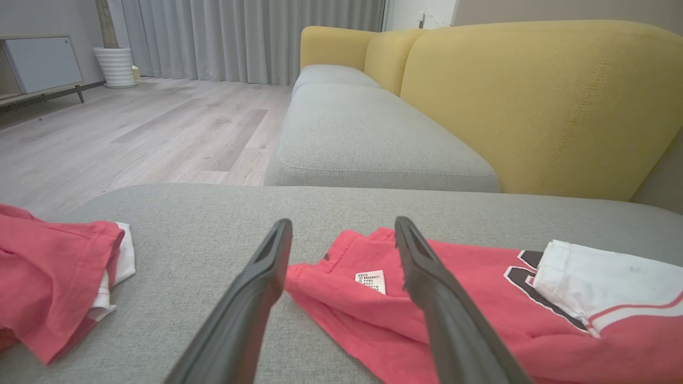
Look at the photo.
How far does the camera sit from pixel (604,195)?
~23.3in
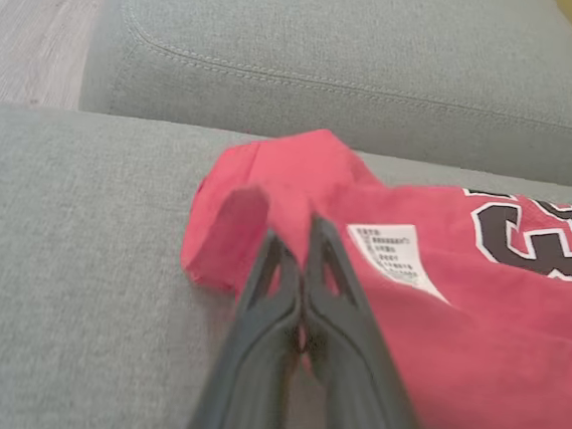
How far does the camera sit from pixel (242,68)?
~15.7in
